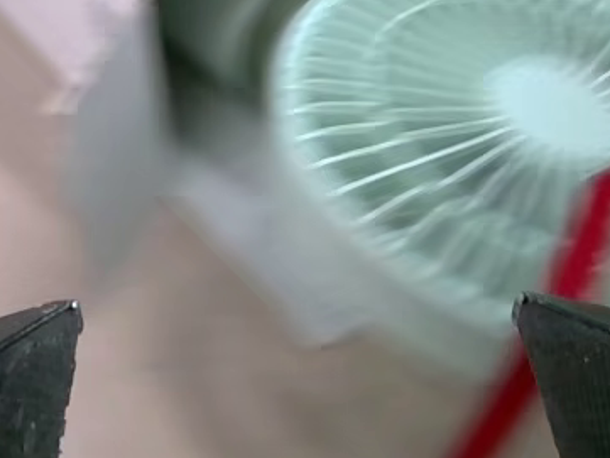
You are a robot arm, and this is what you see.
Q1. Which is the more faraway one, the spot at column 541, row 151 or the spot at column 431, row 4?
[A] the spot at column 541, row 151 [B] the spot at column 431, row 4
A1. B

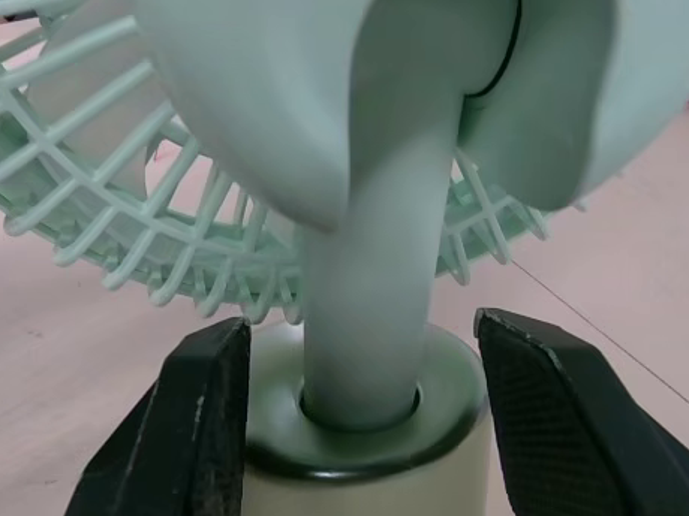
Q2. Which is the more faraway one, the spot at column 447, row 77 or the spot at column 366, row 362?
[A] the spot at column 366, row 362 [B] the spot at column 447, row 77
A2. A

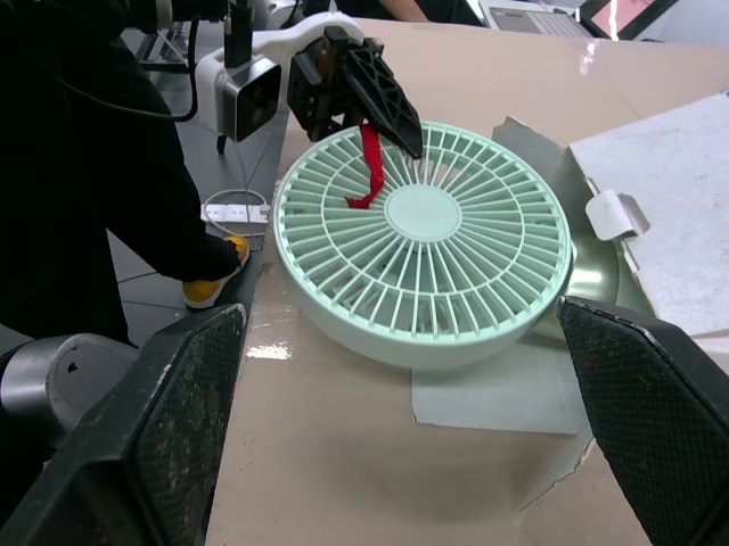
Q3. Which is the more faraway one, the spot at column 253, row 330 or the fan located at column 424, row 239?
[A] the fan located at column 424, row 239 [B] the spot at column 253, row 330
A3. B

